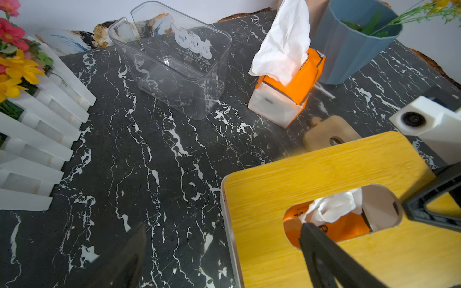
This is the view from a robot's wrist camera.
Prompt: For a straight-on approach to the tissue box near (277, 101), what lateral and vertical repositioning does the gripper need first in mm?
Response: 93 to the right, then 18 up

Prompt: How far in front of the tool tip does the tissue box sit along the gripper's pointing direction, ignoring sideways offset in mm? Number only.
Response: 223

